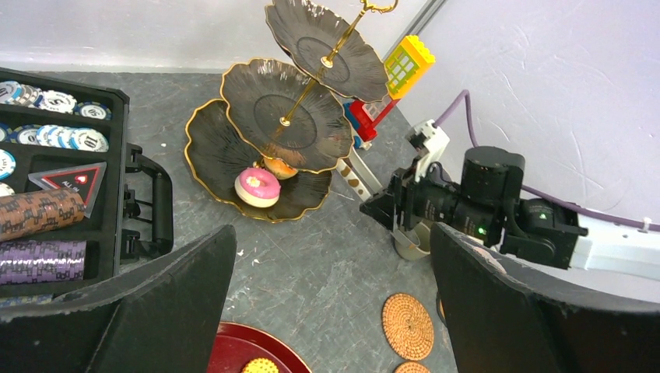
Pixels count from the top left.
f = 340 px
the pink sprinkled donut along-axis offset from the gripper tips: 23.8 cm
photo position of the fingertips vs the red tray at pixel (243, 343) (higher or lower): higher
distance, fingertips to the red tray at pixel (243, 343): 33.2 cm
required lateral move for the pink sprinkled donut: left
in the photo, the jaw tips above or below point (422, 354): above
